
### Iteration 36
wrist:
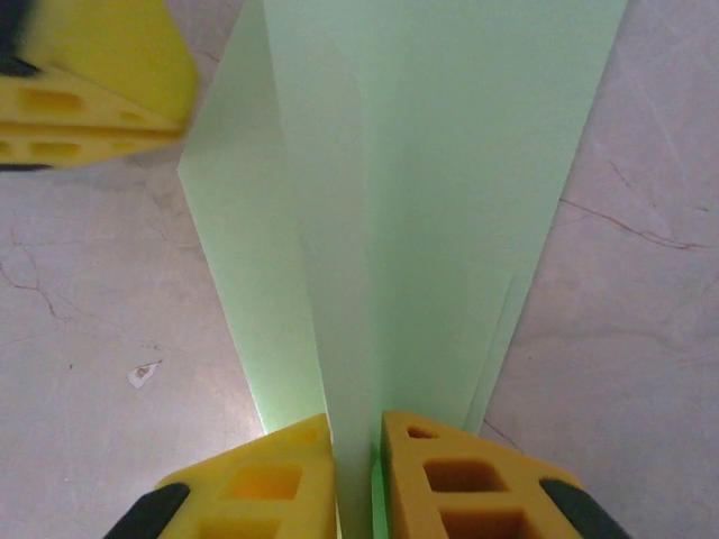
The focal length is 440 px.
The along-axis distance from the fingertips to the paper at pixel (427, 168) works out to 3 cm.

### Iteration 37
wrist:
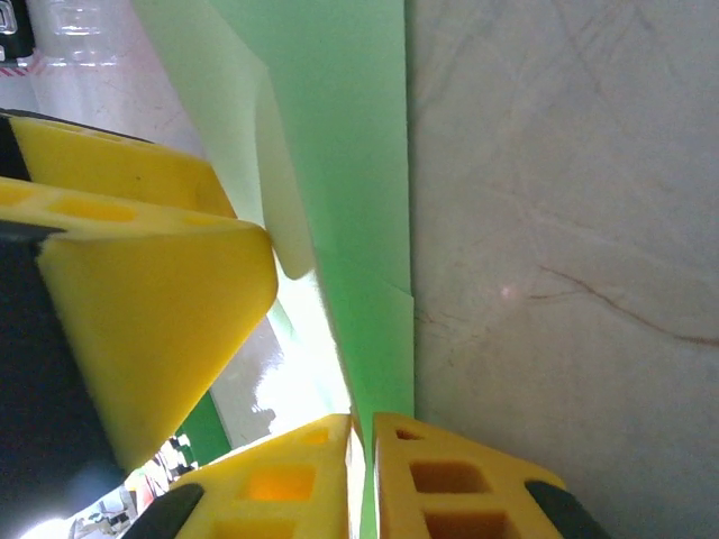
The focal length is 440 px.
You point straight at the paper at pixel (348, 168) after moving 0 cm left and 5 cm up.
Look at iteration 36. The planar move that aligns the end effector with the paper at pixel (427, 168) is 1 cm right and 5 cm up.
